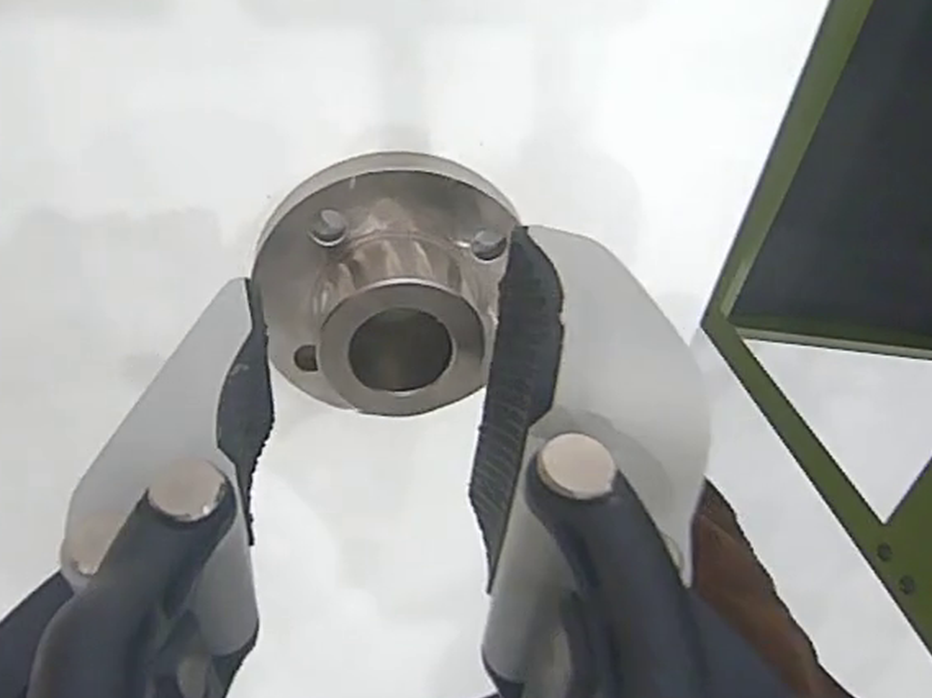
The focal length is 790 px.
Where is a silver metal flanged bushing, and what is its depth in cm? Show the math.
Pixel: (380, 266)
Endpoints: (351, 409), (403, 153)
Span in pixels = √((403 − 351)² + (409 − 153)²) = 261 px
True span ≈ 4.8 cm
Depth = focal length × true span / span in pixels = 790 × 4.8 / 261 = 14.5 cm
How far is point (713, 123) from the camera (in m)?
0.14
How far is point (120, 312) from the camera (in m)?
0.16
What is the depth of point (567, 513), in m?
0.08
